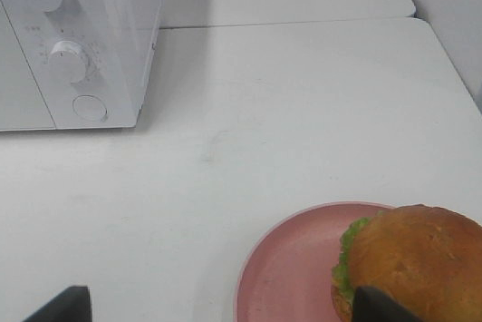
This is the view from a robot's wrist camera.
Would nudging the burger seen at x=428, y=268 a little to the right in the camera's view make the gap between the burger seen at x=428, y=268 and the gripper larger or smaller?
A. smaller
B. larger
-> B. larger
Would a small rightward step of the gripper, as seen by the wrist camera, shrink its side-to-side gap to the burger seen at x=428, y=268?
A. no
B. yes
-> B. yes
